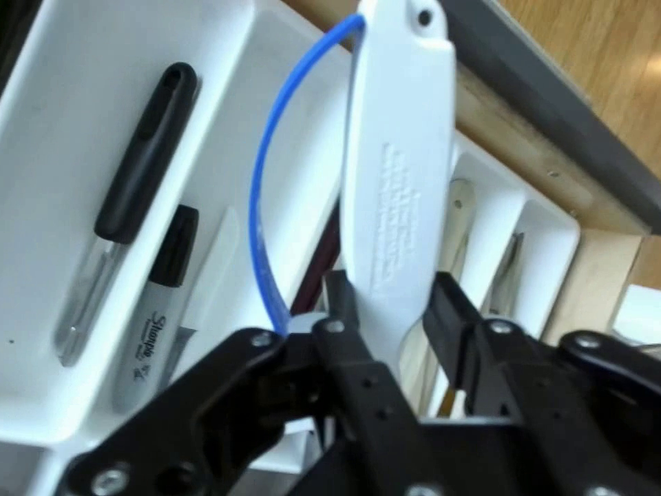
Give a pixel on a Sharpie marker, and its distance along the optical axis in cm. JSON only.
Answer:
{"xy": [160, 311], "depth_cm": 31.1}

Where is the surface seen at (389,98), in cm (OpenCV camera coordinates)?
(1.6, -4.2, 14.4)

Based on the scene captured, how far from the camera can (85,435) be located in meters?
0.275

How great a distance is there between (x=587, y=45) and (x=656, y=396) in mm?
2033

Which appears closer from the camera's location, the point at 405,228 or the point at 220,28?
the point at 405,228

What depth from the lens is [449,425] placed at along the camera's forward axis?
9.6 cm

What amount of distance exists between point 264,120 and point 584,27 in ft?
6.035

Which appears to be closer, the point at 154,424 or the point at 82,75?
the point at 154,424

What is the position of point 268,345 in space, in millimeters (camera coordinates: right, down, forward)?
(-14, 22, 115)

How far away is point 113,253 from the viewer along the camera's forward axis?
0.954ft

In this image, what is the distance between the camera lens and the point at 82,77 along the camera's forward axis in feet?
0.896

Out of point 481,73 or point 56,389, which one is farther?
point 481,73

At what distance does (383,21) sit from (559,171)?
1.143 ft

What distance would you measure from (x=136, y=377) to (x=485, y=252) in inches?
12.14

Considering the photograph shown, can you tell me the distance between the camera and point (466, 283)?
1.511 feet

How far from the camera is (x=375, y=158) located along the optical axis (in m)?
0.148

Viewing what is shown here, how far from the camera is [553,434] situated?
3.36 inches

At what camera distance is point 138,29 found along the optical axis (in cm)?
28.0
